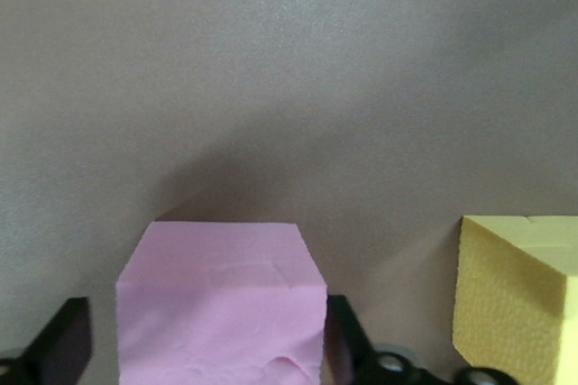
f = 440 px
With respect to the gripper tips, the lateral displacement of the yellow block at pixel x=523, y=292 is 0.112 m to the right.
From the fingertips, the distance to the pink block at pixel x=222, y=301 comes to 0.037 m.
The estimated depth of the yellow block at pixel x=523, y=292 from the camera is 0.151 m.
